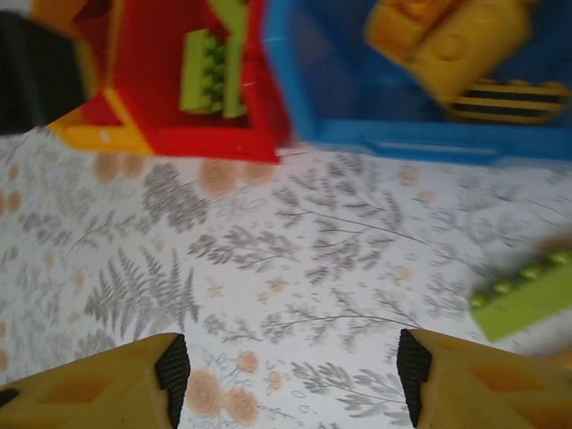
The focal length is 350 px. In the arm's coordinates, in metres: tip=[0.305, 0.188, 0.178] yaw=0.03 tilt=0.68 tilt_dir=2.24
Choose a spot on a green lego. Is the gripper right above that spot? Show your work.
Green lego: at (519, 301)
Where the gripper would land: (394, 283)
Error right in the image ≈ 0.070 m
Error up in the image ≈ -0.005 m
Image right, in the arm's axes = (cos(yaw), sin(yaw)) = (cos(0.03), sin(0.03)) = (1.000, 0.030)
Image up, in the arm's axes = (-sin(yaw), cos(yaw)) = (-0.030, 1.000)
Move = error right × image right + error up × image up = 0.070 × (1.000, 0.030) + (-0.005) × (-0.030, 1.000) = (0.070, -0.003) m
Goal = tip + move = (0.305, 0.188) + (0.070, -0.003) = (0.375, 0.185) m
Length of the move = √(0.070² + (-0.003)²) = 0.070 m
Lined up (within 0.02 m)? 0.070 ≥ 0.02, so no
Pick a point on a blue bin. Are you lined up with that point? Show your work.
Blue bin: at (352, 102)
Where the gripper would land: (394, 283)
Error right in the image ≈ -0.021 m
Error up in the image ≈ 0.129 m
Image right, in the arm's axes = (cos(yaw), sin(yaw)) = (cos(0.03), sin(0.03)) = (1.000, 0.030)
Image up, in the arm's axes = (-sin(yaw), cos(yaw)) = (-0.030, 1.000)
Move = error right × image right + error up × image up = -0.021 × (1.000, 0.030) + 0.129 × (-0.030, 1.000) = (-0.025, 0.128) m
Goal = tip + move = (0.305, 0.188) + (-0.025, 0.128) = (0.280, 0.316) m
Length of the move = √((-0.025)² + 0.128²) = 0.130 m
Lined up (within 0.02 m)? 0.130 ≥ 0.02, so no
